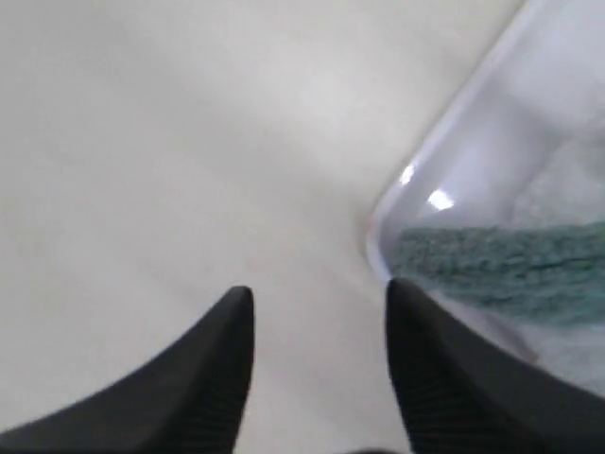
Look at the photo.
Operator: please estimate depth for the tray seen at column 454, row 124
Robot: About 9.1 in
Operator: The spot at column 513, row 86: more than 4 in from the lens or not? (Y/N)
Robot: Y
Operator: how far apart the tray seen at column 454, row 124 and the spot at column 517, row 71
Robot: About 1.5 in
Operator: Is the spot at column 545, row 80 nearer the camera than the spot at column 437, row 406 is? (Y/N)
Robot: N
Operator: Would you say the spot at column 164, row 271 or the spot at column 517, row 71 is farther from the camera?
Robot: The spot at column 164, row 271
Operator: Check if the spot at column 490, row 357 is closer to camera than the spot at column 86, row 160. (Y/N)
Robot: Y
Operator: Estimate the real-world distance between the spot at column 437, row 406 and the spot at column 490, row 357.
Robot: About 0.5 in
